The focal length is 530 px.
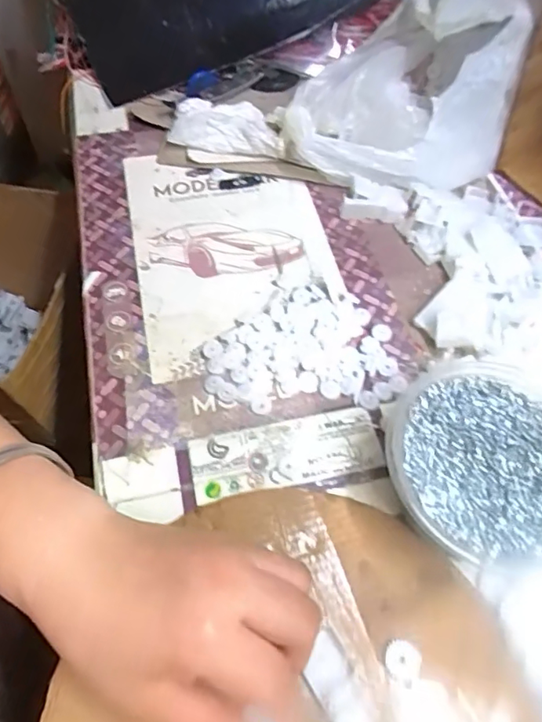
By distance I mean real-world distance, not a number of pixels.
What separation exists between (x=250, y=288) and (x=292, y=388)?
0.275 ft

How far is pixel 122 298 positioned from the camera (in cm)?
37.0

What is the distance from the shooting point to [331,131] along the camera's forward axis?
405mm

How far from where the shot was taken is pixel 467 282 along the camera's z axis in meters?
0.369

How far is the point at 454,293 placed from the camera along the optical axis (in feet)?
1.183

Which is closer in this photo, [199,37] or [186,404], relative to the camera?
[186,404]

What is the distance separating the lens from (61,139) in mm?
1069

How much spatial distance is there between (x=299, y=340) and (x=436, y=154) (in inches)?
7.31

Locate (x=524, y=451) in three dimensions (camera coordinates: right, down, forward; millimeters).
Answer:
(133, 47, 285)

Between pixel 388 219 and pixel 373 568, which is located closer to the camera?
pixel 373 568

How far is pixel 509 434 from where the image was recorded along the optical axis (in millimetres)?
289

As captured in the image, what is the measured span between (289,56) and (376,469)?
386mm

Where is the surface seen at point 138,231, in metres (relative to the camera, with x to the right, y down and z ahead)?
(-0.101, -0.099, 0.399)

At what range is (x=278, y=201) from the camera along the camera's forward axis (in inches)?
16.71

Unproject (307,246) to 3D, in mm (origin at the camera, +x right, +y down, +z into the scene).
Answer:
(27, -88, 403)

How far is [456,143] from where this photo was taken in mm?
394

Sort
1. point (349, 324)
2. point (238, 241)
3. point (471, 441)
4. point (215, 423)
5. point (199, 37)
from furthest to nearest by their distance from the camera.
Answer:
point (199, 37)
point (238, 241)
point (349, 324)
point (215, 423)
point (471, 441)

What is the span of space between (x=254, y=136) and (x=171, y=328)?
182 mm

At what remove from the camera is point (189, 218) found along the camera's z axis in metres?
0.410

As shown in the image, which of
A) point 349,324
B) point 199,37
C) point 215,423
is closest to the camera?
point 215,423

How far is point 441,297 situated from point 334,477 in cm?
14.3

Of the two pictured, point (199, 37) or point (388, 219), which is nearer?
point (388, 219)

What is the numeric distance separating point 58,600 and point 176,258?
23.9 centimetres
